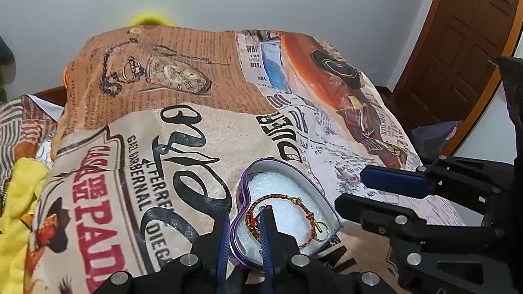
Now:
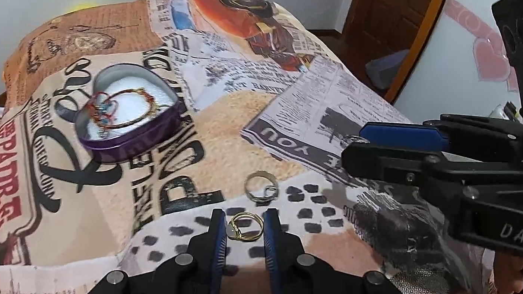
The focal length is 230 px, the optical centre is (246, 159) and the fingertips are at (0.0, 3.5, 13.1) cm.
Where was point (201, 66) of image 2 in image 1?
[326, 160]
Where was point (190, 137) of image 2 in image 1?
[350, 266]
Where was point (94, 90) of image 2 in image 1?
[246, 190]
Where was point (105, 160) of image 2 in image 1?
[253, 271]
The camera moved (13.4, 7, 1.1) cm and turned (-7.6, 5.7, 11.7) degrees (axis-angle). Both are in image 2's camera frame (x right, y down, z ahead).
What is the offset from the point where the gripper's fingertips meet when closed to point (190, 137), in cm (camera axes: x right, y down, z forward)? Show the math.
Same point in image 1: (350, 266)
Lens distortion: too large to triangulate
Depth ≈ 17.9 cm
Right of the camera = (x - centre x) * depth / focal length = (190 - 246) * 17.9 / 230 = -4.4 cm
Down from the camera = (y - centre y) * depth / focal length = (137 - 159) * 17.9 / 230 = -1.7 cm
Offset = (right, down, depth) - fingertips = (-4.4, -1.7, 17.9) - (0.0, 3.5, 13.1) = (-4.4, -5.2, 4.8) cm
Between the fingers? no
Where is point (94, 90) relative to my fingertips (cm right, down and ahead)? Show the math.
Same point in image 1: (246, 190)
Lens distortion: too large to triangulate
Depth ≈ 18.5 cm
Right of the camera ≈ -15.2 cm
Down from the camera ≈ -6.8 cm
Offset = (right, down, depth) - fingertips = (-15.2, -6.8, 18.5) - (0.0, 3.5, 13.1) = (-15.2, -10.3, 5.4) cm
Between the fingers? no
